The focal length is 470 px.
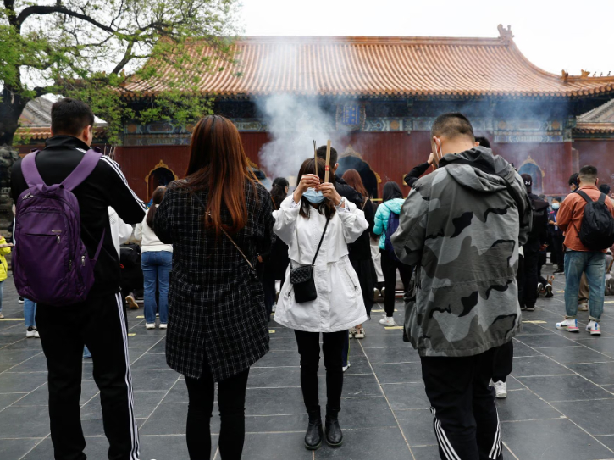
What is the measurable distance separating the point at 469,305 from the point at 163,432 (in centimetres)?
215

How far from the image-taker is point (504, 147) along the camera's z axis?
47.3ft

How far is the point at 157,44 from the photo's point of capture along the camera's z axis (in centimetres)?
1130

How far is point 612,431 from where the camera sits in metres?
2.86

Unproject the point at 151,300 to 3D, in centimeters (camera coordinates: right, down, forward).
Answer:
(-191, 86, 582)

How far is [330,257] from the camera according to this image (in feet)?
9.40

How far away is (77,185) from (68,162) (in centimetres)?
13

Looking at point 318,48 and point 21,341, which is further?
point 318,48

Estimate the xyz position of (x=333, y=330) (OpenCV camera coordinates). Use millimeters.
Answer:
(153, 583, 2730)

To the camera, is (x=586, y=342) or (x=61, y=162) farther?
(x=586, y=342)

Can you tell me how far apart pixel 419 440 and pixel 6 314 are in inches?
265

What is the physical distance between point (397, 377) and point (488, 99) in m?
11.6

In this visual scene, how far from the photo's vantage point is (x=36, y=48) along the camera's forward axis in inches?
391

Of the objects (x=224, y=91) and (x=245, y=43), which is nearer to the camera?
(x=224, y=91)

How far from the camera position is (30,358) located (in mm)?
4815

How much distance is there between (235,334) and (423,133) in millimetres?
13161

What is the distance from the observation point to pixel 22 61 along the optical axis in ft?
33.1

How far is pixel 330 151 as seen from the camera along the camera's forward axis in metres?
3.01

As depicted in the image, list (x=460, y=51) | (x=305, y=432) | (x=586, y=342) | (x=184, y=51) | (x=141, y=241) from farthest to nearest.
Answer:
(x=460, y=51) > (x=184, y=51) > (x=141, y=241) > (x=586, y=342) > (x=305, y=432)

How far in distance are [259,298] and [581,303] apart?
19.5 feet

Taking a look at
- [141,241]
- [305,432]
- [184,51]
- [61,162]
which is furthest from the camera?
[184,51]

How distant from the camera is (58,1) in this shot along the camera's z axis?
11459mm

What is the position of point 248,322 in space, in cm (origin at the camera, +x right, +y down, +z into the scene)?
(-26, 41, 208)
